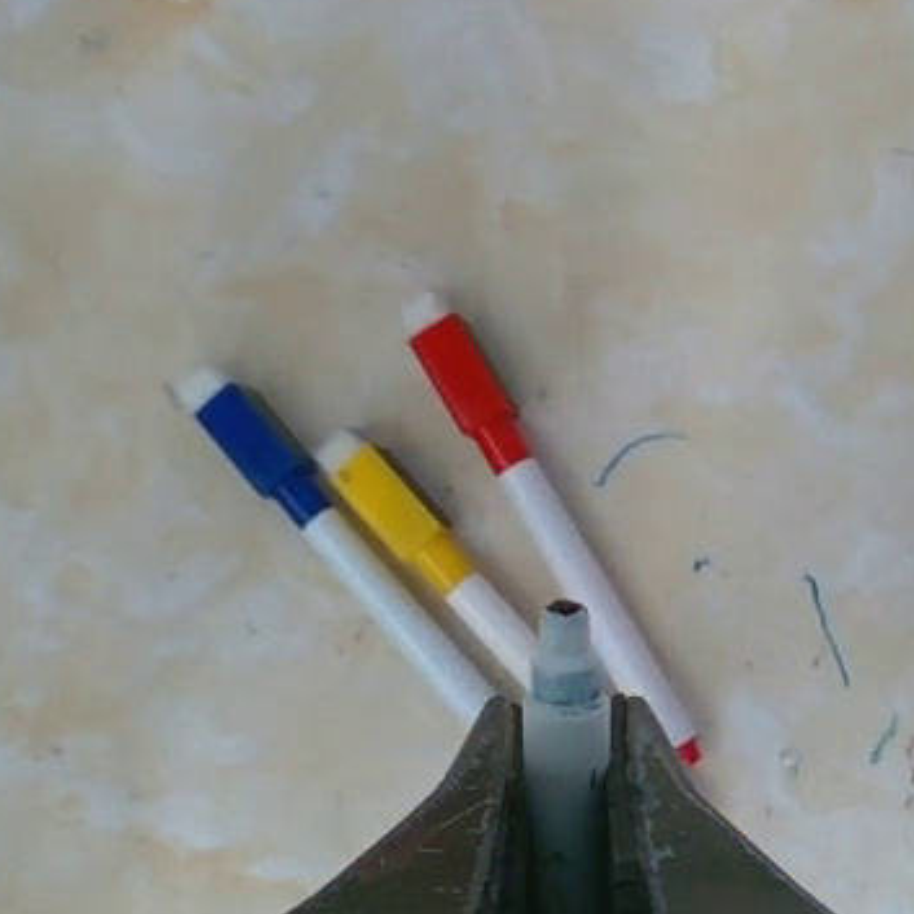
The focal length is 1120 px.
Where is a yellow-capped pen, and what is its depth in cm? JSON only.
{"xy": [376, 490], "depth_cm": 23.1}
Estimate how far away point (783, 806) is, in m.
0.234
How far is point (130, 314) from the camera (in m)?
0.251
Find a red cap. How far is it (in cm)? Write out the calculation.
Pixel: (444, 343)
Opposite edges: (418, 301), (513, 464)
Size in the image = √((513 − 418)² + (464 − 301)²) = 189 px
Real size ≈ 4.1 cm
Depth = focal length × real size / size in the image = 1120 × 4.1 / 189 = 24.3 cm
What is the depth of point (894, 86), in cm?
23.0
